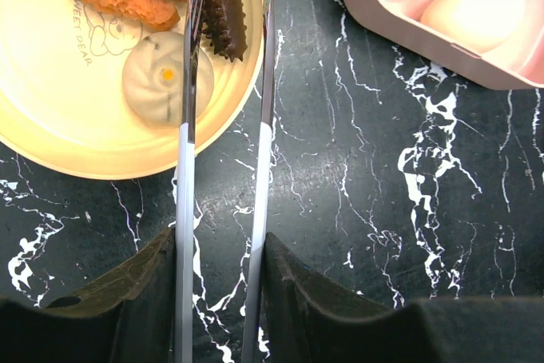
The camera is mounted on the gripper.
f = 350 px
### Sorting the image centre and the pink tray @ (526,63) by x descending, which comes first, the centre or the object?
The object

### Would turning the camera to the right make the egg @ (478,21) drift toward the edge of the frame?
No

